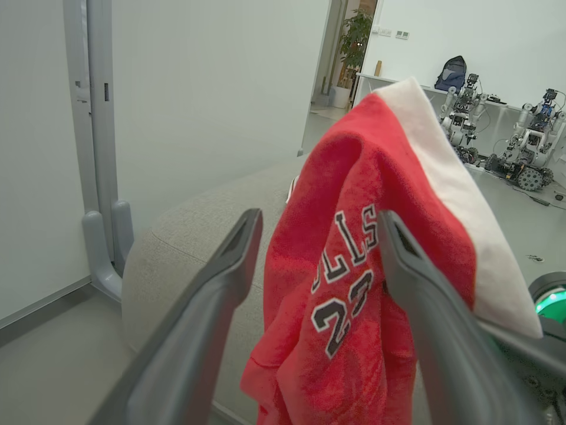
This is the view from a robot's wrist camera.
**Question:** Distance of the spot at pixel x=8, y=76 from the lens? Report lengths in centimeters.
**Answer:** 44.4cm.

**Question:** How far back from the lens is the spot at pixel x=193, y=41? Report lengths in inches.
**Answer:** 27.5in.

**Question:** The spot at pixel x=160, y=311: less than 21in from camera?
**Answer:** Yes.

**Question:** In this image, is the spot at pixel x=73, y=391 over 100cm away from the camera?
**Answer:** No.

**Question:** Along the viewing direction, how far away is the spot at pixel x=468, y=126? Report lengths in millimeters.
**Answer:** 2981mm.

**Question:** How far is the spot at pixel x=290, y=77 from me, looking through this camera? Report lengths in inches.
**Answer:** 44.7in.

